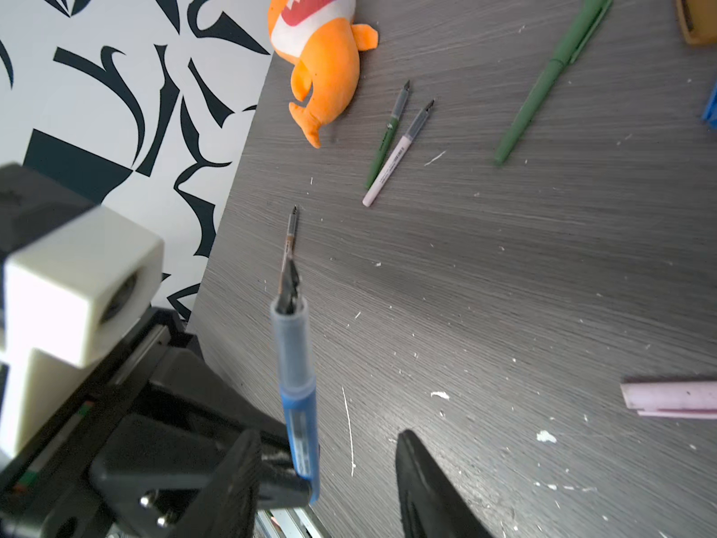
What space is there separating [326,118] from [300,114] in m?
0.04

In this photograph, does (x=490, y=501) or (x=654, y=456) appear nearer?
(x=654, y=456)

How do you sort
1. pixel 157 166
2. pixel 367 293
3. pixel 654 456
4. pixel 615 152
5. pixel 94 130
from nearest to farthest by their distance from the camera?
pixel 654 456, pixel 615 152, pixel 367 293, pixel 94 130, pixel 157 166

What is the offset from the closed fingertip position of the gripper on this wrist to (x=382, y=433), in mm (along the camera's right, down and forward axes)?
(32, 97, 198)

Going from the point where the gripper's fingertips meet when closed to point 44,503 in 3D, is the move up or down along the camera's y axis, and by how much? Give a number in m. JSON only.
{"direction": "down", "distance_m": 0.020}

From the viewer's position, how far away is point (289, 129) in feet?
1.64

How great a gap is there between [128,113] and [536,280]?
0.65 meters

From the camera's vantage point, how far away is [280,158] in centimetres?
49.9

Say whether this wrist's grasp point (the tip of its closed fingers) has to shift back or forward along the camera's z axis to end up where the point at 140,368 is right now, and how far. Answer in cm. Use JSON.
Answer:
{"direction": "forward", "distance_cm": 3.5}

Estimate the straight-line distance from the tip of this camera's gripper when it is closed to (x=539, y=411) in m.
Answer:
0.20

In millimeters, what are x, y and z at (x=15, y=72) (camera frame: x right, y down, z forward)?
(-493, -266, 388)

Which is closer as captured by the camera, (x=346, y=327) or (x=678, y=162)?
(x=678, y=162)

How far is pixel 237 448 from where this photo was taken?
79 millimetres

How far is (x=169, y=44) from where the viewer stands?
0.51 metres

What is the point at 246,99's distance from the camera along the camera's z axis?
63.4 cm

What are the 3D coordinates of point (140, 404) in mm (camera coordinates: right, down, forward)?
(-93, 54, 120)

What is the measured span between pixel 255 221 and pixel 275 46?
243mm

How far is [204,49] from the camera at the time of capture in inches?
21.79

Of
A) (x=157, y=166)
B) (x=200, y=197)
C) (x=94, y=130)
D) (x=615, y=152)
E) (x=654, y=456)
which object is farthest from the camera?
(x=200, y=197)

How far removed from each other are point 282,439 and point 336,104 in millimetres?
380

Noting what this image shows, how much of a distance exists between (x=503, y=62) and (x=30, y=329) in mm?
369

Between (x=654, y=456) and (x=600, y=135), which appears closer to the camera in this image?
(x=654, y=456)

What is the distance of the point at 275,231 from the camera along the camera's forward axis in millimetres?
467

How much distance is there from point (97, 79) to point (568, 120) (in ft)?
2.12

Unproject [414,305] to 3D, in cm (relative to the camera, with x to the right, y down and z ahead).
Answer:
(5.2, 3.4, 30.0)

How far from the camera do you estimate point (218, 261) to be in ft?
1.85

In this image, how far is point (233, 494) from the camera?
0.07 m
